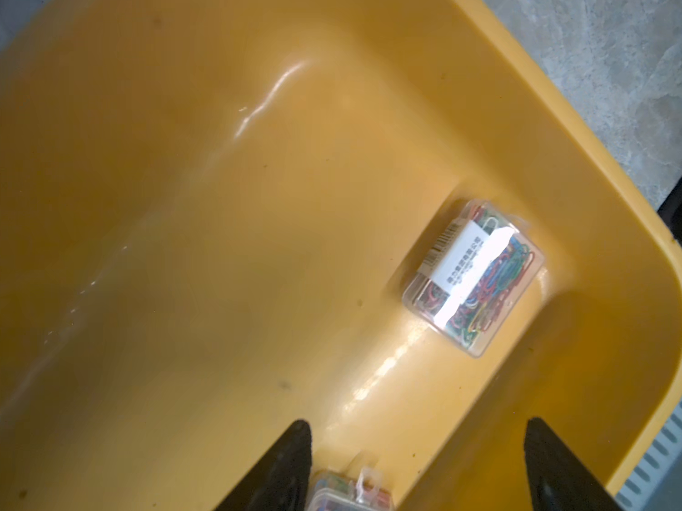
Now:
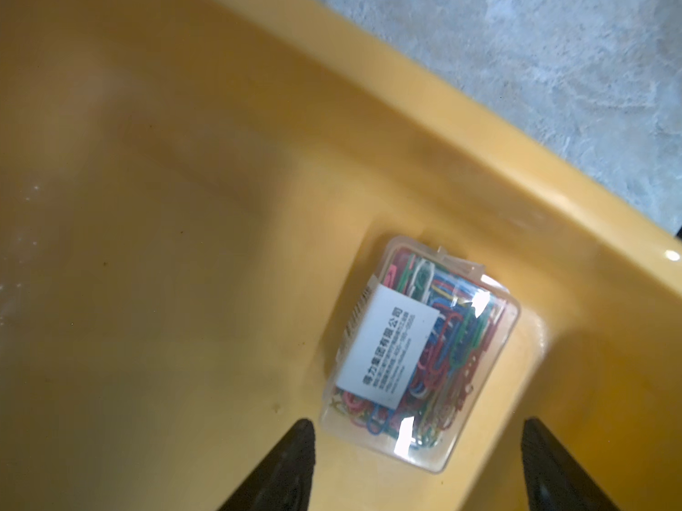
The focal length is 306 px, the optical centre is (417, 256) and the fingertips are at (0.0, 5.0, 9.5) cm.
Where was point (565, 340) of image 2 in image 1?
[559, 296]
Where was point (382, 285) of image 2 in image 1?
[472, 221]
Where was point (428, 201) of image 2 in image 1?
[499, 181]
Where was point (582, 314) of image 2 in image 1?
[575, 277]
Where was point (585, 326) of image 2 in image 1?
[575, 287]
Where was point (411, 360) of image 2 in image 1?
[476, 277]
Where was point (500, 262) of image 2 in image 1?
[534, 230]
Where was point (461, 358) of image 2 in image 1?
[503, 285]
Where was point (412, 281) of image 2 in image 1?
[484, 225]
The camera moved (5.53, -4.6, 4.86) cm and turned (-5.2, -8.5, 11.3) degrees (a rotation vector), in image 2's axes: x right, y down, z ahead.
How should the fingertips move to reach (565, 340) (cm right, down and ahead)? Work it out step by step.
Same point in image 1: (559, 296)
Lens distortion: small
Without the rotation = (559, 296) rotated by (5.2, 8.5, -11.3) degrees = (621, 235)
Disparity in y = 235 - 340 = -105 px
Pixels from centre = 235 - 256 = -21 px
Depth = (focal length · move down - pixels from centre · move ahead) / disparity = (306 · (-4.6) - (-21) · 4.86) / (-105) = (-1407.6 - (-102.06)) / (-105) = -1305.54 / (-105) = 12.4 cm
Right of the camera ≈ 6.1 cm
Down from the camera ≈ 3.2 cm
Offset = (right, down, depth) - fingertips = (6.1, 3.2, 12.4) - (0.0, 5.0, 9.5) = (6.1, -1.8, 2.9) cm
If I closed now, would that point be between the fingertips? no
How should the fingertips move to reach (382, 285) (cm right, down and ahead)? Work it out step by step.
Same point in image 1: (472, 221)
Lens distortion: small
Without the rotation = (472, 221) rotated by (5.2, 8.5, -11.3) degrees = (510, 175)
Disparity in x = 510 - 382 = 128 px
Pixels from centre = 510 - 417 = 93 px
Depth = (focal length · move right - pixels from centre · move ahead) / disparity = (306 · 5.53 - 93 · 4.86) / 128 = (1692.18 - 451.98) / 128 = 1240.2 / 128 = 9.7 cm
Right of the camera = (x - centre x) · depth / focal length = (382 - 417) · 9.7 / 306 = -1.1 cm
Down from the camera = (y - centre y) · depth / focal length = (285 - 256) · 9.7 / 306 = 0.9 cm
Offset = (right, down, depth) - fingertips = (-1.1, 0.9, 9.7) - (0.0, 5.0, 9.5) = (-1.1, -4.1, 0.2) cm
If I closed now, would that point be between the fingertips? no
